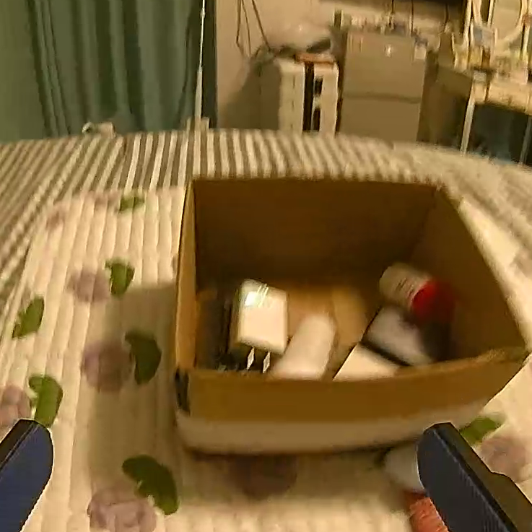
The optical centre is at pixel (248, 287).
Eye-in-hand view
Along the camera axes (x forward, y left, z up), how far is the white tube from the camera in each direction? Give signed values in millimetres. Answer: (325, -53, -33)
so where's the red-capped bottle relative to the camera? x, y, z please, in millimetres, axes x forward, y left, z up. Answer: (331, -144, 6)
